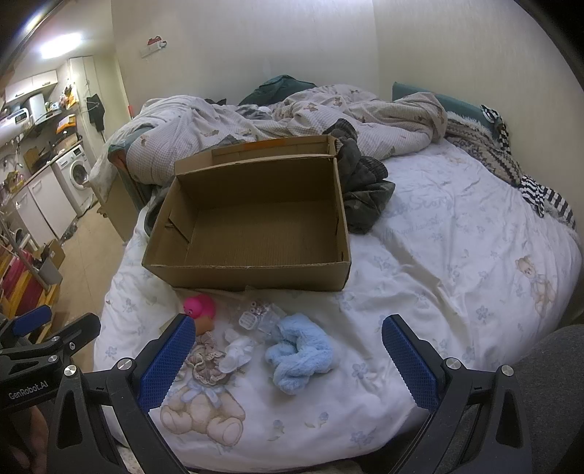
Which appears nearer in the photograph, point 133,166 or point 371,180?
point 371,180

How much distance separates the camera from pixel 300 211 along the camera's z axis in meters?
0.401

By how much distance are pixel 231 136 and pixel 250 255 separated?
0.371 meters

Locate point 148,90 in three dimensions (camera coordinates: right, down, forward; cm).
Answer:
(-112.1, -127.6, 114.7)

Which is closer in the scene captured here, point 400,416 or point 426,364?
point 426,364

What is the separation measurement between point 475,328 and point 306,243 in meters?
0.297

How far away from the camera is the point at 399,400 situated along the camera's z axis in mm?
192

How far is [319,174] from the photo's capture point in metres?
0.349

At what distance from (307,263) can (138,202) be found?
0.625 meters

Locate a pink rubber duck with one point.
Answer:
(199,306)

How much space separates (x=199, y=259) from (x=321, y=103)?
955 millimetres

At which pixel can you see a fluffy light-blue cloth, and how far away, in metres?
(300, 352), 0.212 metres

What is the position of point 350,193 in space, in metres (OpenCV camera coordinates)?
(0.111, -0.110, 0.391)

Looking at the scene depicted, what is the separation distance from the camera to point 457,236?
1.126 ft

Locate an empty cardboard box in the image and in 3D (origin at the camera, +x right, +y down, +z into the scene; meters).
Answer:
(255, 226), at (-0.062, -0.048, 0.398)

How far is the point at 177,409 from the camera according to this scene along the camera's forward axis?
0.658ft

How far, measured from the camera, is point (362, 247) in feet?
1.226

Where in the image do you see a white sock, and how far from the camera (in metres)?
(237, 350), 0.240 metres

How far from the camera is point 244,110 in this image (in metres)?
1.041

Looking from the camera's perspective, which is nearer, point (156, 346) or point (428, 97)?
point (156, 346)

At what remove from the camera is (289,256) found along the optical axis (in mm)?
357
